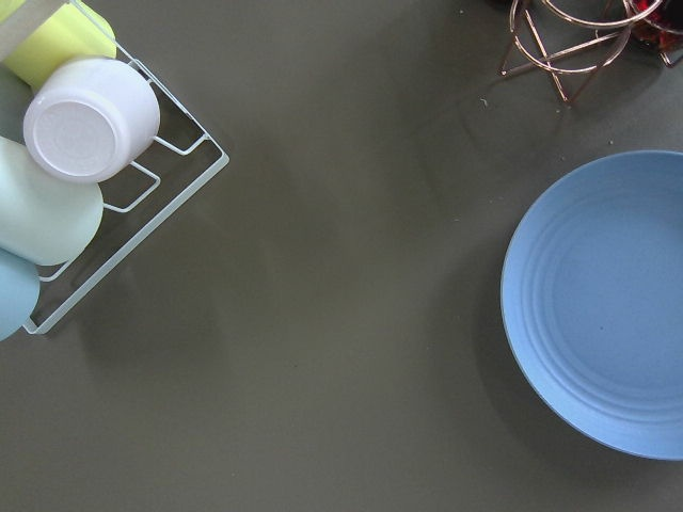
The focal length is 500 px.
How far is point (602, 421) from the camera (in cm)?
36.7
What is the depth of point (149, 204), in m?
0.440
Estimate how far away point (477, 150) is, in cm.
41.6
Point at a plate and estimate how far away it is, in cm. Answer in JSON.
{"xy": [591, 285], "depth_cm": 38.9}
